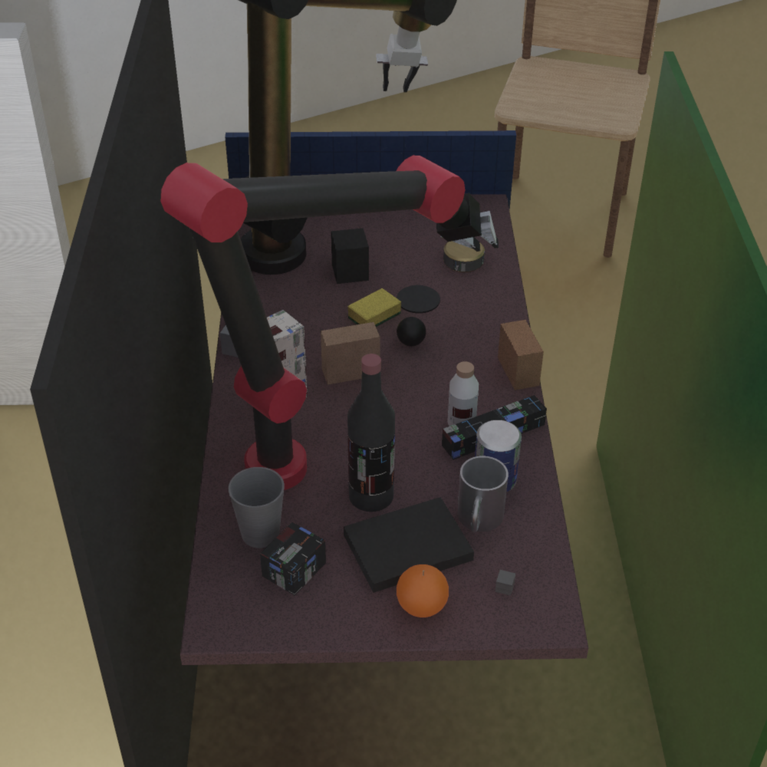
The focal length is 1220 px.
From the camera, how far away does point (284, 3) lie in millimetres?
2179

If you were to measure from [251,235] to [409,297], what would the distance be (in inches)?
14.74

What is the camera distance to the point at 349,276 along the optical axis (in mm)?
2500

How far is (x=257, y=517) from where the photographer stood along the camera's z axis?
1.916 m

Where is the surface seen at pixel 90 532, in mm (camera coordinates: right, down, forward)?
(-403, 206, 1686)

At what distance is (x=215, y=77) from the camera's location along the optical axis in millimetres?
4335

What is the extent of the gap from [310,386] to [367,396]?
1.284ft

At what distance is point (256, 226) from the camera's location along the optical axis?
2.476 meters

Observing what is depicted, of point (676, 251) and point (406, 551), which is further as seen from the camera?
point (676, 251)

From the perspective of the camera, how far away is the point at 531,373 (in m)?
2.250

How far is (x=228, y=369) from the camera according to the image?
2.308m

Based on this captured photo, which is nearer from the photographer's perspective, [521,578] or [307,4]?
[521,578]

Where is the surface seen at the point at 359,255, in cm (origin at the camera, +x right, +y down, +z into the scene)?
(-4.9, -25.8, 247.0)

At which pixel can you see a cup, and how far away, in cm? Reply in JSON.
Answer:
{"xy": [256, 493], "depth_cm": 198.9}

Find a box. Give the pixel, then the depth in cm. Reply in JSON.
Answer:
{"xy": [407, 542], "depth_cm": 196.1}

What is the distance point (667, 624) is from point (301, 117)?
2.700 meters

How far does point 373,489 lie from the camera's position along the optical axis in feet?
6.579

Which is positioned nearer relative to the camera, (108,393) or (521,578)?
(108,393)

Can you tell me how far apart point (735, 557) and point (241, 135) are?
135.2 cm
